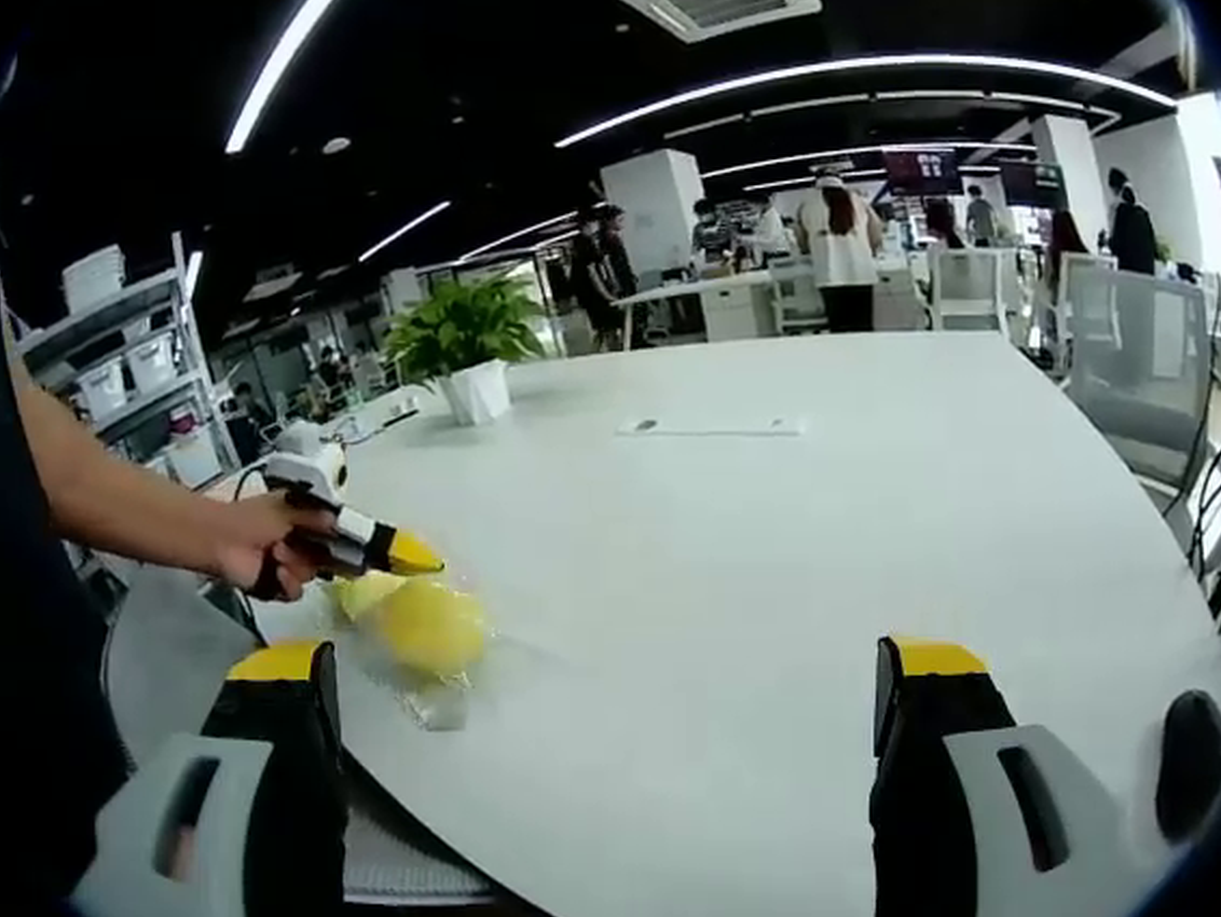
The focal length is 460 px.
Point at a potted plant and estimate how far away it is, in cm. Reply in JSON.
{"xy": [458, 337], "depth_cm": 87.1}
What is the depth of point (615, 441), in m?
0.69
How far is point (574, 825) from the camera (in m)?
0.18
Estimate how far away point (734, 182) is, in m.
5.92
